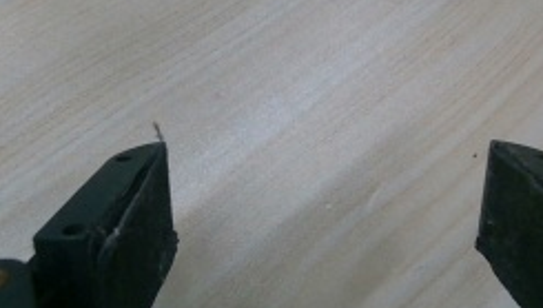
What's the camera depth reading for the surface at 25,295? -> 6.2 centimetres
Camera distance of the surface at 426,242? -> 12.5 centimetres
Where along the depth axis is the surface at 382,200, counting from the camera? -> 12.8 centimetres
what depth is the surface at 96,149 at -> 12.8 centimetres
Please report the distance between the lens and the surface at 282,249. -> 12.2 centimetres
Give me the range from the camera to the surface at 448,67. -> 14.5 centimetres
